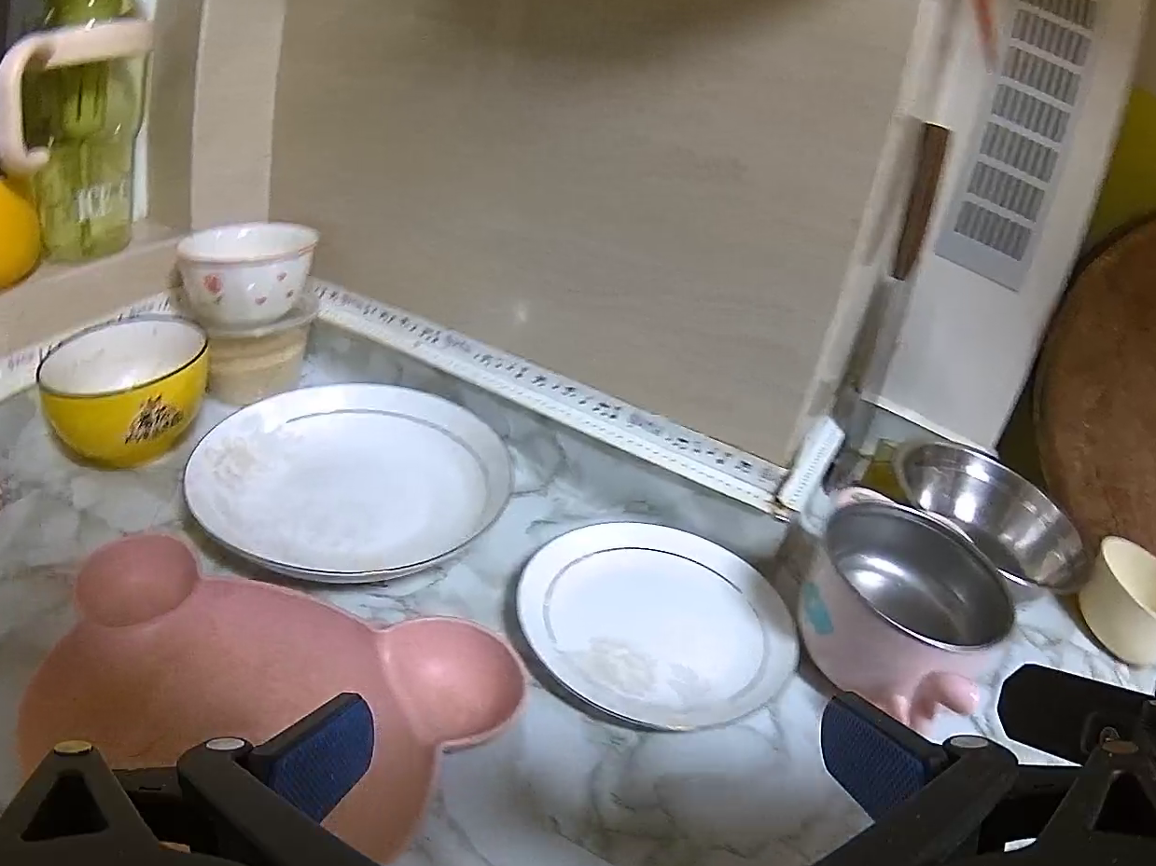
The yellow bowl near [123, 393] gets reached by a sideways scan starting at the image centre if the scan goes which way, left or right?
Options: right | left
left
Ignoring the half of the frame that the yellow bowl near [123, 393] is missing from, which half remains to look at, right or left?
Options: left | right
left
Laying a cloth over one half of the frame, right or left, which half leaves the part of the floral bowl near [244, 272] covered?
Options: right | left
left
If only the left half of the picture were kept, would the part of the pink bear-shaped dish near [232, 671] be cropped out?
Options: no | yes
no
